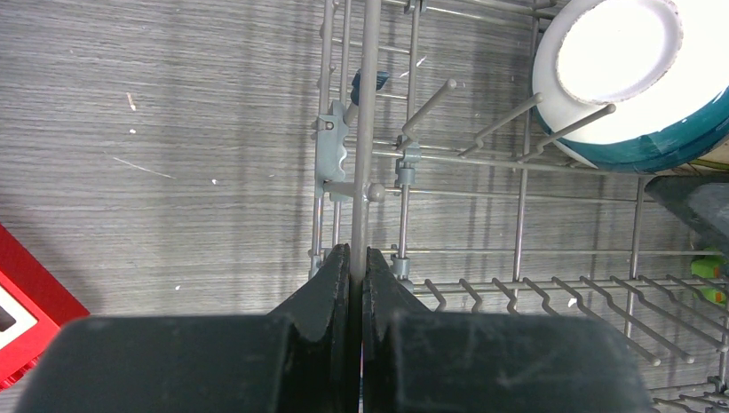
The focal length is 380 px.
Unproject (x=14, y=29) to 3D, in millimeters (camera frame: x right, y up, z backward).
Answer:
(-196, 99, -211)

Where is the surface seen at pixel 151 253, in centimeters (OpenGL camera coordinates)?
(-13.5, -3.0, -24.0)

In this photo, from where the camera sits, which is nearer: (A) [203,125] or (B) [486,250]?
(A) [203,125]

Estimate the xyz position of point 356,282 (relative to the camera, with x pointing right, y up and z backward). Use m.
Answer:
(-0.002, -0.021, -0.107)

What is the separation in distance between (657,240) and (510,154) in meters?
0.18

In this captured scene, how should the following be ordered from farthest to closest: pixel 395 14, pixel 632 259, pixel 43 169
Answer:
1. pixel 632 259
2. pixel 395 14
3. pixel 43 169

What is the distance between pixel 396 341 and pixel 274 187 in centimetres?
23.5

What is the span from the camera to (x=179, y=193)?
242 millimetres

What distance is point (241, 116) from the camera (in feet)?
0.81

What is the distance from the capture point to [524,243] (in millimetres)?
316

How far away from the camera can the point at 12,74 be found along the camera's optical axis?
0.21m

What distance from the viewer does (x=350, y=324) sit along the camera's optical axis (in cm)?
8.8

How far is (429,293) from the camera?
0.29m

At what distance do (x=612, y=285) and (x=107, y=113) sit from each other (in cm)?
41.5

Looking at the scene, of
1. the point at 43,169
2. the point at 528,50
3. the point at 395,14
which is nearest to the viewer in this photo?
the point at 43,169

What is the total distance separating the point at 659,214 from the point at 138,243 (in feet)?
1.41

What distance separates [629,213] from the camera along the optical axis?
343mm

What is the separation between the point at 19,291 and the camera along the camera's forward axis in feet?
0.64

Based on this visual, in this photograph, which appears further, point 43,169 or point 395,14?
point 395,14

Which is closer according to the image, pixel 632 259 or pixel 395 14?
pixel 395 14

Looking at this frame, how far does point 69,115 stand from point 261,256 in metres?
0.14

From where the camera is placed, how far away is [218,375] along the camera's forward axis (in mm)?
30

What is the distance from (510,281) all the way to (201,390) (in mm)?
318
